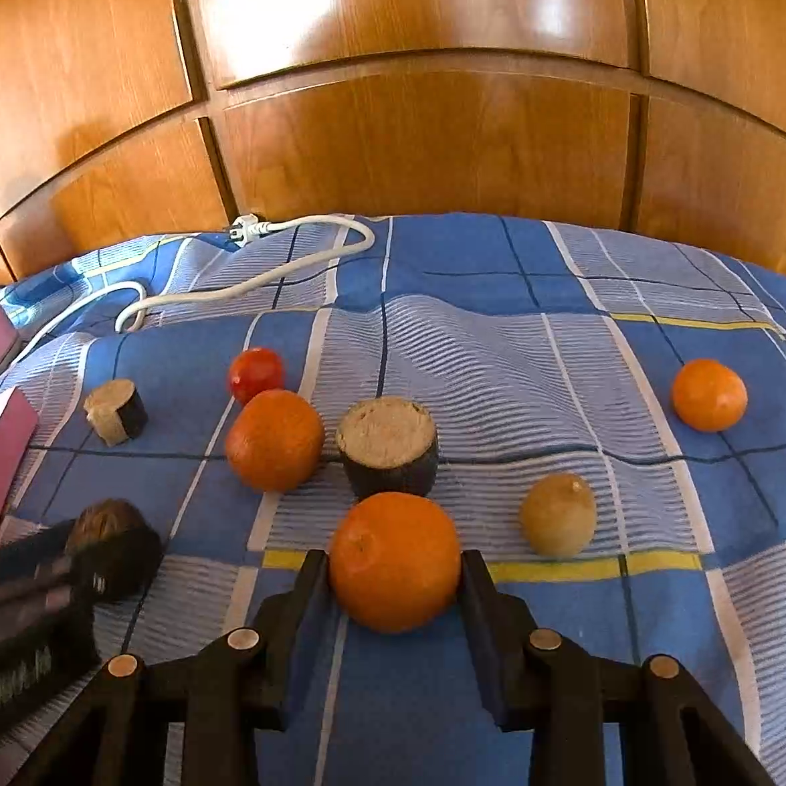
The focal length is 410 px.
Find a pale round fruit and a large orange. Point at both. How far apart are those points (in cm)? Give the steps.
Pale round fruit: pixel (559, 516), depth ≈ 11.9 cm
Large orange: pixel (395, 550), depth ≈ 10.2 cm
Difference in the image plane ≈ 5.1 cm
Depth difference = 11.9 − 10.2 = 1.7 cm
Distance = √(difference in the image plane² + depth difference²) = √(5.1² + 1.7²) = 5.4 cm
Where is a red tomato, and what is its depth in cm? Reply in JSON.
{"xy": [258, 368], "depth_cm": 17.8}
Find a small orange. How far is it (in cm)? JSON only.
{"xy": [708, 390], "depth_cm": 13.9}
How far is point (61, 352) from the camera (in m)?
0.225
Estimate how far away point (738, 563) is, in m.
0.109
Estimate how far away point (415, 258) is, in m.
0.260
